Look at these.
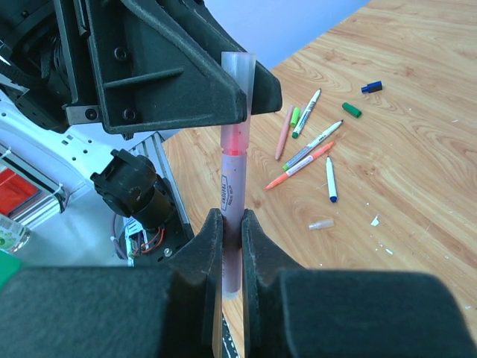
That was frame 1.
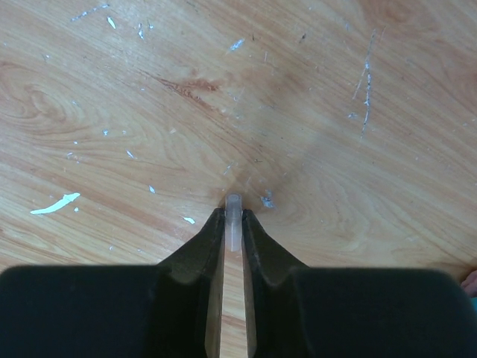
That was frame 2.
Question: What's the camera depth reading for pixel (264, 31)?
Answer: 104 mm.

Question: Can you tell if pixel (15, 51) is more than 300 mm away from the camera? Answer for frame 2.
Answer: Nope.

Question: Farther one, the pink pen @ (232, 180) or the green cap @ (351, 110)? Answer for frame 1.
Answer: The green cap.

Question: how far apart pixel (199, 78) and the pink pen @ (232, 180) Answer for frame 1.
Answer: 43 mm.

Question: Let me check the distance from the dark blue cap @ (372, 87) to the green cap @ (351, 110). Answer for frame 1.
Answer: 59 mm.

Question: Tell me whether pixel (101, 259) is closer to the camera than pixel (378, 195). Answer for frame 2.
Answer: Nope.

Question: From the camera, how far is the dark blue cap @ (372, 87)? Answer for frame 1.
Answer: 502 mm.

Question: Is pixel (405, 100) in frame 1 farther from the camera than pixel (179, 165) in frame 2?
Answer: Yep.

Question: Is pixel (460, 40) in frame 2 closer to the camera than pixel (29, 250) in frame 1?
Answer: Yep.

